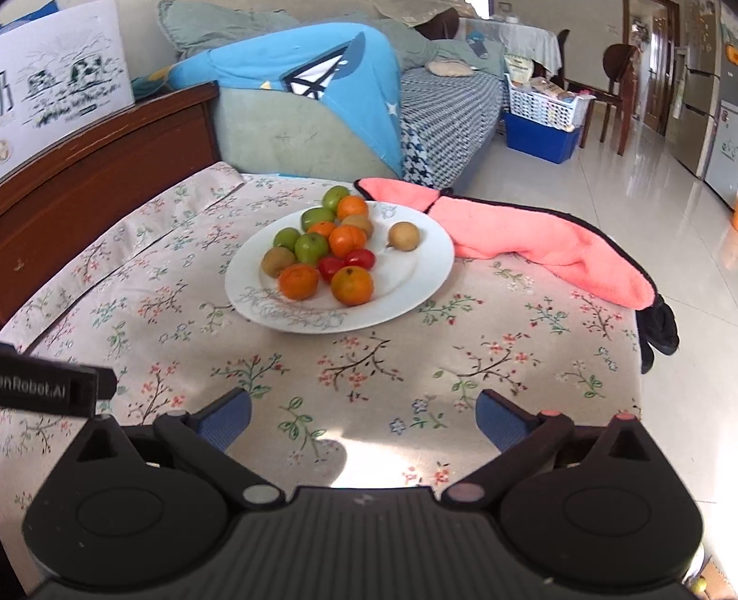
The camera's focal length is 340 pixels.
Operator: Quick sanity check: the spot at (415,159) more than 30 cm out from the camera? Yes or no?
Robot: yes
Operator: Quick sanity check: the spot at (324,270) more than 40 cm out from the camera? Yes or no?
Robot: no
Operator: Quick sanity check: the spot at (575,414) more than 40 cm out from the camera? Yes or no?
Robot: no
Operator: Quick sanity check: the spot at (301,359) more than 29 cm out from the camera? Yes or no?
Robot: no
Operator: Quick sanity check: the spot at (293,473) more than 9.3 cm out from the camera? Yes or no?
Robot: yes
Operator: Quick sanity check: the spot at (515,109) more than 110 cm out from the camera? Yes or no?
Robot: yes
